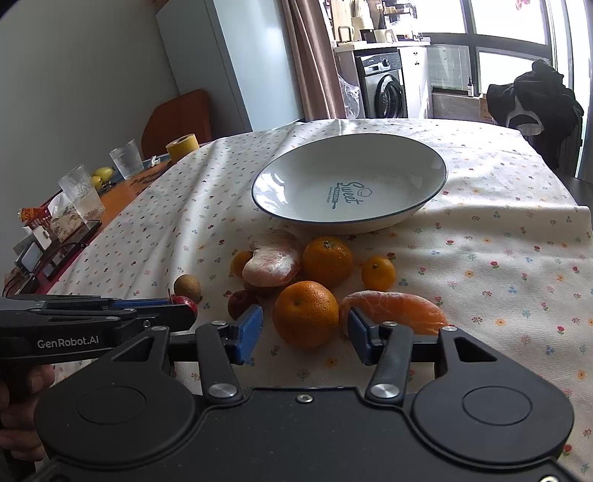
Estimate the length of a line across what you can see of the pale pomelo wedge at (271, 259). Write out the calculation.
Real size ≈ 3.7 cm
Edges: (252, 254), (299, 267)
Size in pixels = √((299 - 252)² + (267 - 254)²) = 49 px
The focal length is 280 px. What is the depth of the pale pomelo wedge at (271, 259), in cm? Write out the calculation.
Depth = focal length × real size / size in pixels = 280 × 3.7 / 49 = 21.1 cm
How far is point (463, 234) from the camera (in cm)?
22.1
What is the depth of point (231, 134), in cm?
116.2
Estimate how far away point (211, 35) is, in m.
0.84
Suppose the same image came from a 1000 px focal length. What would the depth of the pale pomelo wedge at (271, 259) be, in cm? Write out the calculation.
Depth = focal length × real size / size in pixels = 1000 × 3.7 / 49 = 75.5 cm
